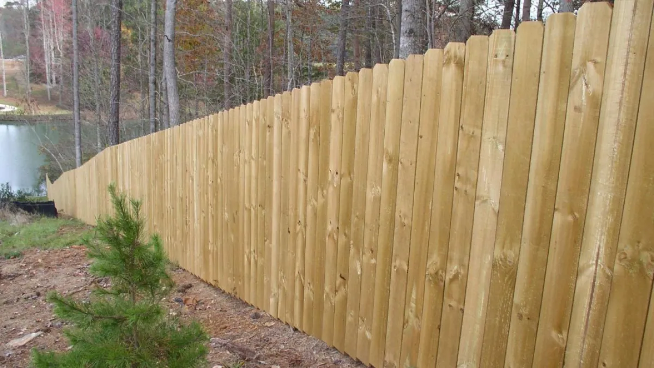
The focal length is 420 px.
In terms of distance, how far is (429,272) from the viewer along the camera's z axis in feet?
7.11

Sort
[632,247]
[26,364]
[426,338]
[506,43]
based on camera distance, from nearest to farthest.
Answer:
[632,247] → [506,43] → [426,338] → [26,364]

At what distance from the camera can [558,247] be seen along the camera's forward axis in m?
1.65

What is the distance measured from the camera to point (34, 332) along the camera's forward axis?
3551mm

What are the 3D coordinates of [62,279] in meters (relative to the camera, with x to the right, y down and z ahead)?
(-3.07, 1.11, 4.91)

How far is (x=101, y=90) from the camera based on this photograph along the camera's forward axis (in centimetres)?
2097

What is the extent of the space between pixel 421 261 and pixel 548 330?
26.7 inches

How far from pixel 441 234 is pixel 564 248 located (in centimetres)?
58

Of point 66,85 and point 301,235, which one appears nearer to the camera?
point 301,235

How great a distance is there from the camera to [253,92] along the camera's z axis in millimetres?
16156

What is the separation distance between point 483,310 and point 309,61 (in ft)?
41.0

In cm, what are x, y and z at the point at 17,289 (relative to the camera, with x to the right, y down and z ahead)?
(-340, 116, 464)

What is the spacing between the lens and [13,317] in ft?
12.8

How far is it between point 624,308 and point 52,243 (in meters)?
7.56

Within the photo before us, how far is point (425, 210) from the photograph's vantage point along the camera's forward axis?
2.17 metres

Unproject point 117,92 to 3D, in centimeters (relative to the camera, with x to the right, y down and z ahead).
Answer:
(-647, -281, 1305)

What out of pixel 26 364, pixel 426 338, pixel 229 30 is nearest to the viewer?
pixel 426 338

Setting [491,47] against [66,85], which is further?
[66,85]

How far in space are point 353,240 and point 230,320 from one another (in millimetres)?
1657

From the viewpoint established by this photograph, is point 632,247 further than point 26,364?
No

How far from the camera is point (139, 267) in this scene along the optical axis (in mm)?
1993

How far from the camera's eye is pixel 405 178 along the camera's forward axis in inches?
89.5

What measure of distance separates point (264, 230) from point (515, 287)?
222 cm
